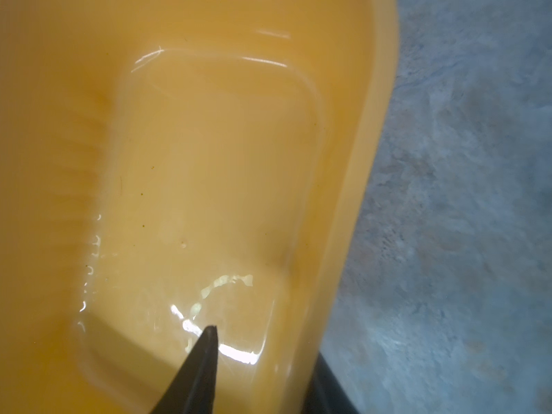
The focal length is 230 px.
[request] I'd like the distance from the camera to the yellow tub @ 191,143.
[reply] 13.9cm
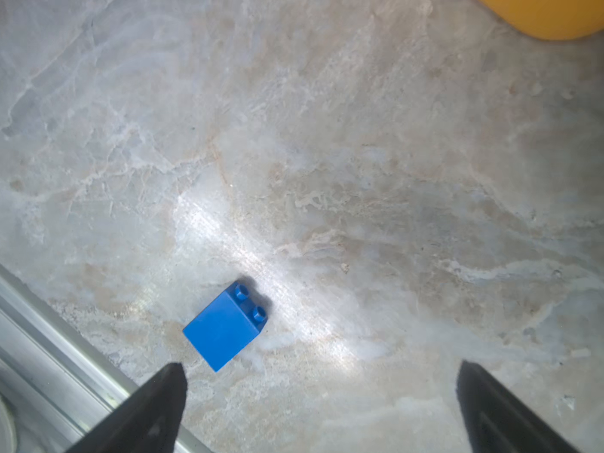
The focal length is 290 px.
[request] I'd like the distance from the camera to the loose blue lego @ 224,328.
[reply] 17.7cm
